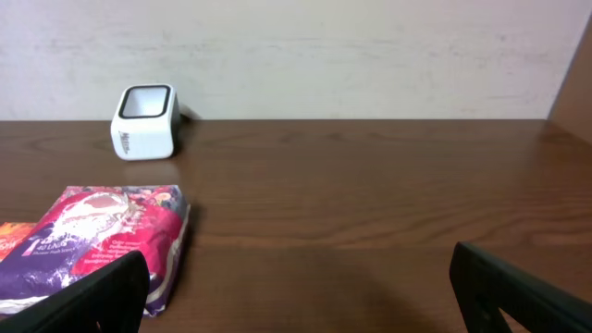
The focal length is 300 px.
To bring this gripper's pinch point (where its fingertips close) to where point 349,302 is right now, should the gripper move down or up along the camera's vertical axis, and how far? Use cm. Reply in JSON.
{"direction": "down", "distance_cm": 8.7}

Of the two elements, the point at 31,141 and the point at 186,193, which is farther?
the point at 31,141

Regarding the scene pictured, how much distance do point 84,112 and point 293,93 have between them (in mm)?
422

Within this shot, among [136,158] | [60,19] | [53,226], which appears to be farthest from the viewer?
[60,19]

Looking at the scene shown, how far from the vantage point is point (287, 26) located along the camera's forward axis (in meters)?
0.527

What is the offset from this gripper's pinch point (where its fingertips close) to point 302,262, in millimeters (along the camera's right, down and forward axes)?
(9, 63, 208)

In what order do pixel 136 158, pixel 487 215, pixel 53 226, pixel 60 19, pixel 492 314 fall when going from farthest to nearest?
pixel 60 19
pixel 136 158
pixel 487 215
pixel 53 226
pixel 492 314

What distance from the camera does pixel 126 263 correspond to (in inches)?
3.34

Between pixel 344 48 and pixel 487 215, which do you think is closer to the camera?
pixel 487 215

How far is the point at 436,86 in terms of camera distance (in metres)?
0.587

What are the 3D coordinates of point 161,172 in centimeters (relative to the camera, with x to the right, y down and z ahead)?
(-19.6, 1.1, 44.5)

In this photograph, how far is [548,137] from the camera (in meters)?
0.553

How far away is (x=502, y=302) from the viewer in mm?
71

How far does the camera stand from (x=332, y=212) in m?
0.370

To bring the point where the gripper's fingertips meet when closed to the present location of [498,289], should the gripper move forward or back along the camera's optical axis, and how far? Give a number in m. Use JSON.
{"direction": "back", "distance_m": 0.023}

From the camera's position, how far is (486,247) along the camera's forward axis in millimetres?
320

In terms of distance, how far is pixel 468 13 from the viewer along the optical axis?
52.2cm

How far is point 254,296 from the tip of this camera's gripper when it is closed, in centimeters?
19.7

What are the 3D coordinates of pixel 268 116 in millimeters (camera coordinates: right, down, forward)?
(-50, -100, 611)

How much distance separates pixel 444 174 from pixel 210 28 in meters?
0.456

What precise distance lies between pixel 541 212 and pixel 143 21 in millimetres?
663

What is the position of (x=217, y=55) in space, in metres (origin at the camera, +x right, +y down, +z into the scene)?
(-0.138, -0.200, 0.549)

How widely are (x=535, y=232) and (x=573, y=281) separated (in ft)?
0.216

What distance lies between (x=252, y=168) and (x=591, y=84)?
621 millimetres

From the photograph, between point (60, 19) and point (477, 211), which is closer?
point (477, 211)

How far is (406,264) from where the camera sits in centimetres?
30.1

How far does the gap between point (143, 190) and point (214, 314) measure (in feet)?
0.481
